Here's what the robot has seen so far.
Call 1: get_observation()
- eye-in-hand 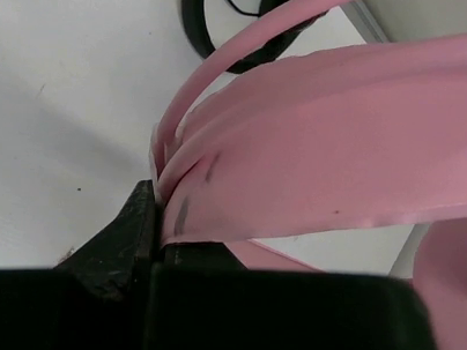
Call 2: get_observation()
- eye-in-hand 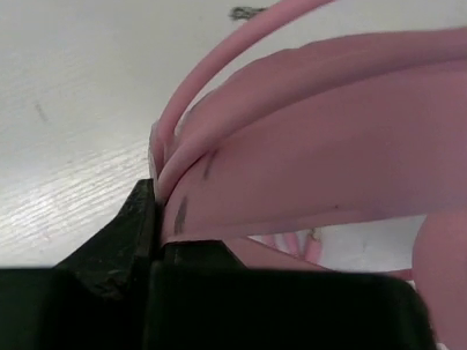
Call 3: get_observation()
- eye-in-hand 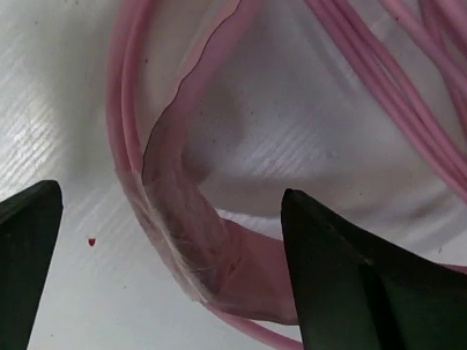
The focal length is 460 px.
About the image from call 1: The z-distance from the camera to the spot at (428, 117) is 8.9 cm.
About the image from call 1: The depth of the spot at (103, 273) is 7.7 cm.
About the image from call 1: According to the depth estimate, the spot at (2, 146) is 40.2 cm from the camera.
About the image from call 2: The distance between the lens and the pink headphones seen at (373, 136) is 9.1 cm.
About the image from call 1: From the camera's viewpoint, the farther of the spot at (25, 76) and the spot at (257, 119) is the spot at (25, 76).
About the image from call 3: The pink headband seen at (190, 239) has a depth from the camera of 14.4 cm.
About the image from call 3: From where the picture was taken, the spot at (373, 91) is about 18.4 cm away.
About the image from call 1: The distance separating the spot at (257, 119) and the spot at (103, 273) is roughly 4.5 cm.
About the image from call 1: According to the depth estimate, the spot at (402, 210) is 8.5 cm from the camera.
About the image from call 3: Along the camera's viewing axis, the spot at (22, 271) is 11.8 cm out.
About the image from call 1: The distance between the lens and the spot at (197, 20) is 45.6 cm.
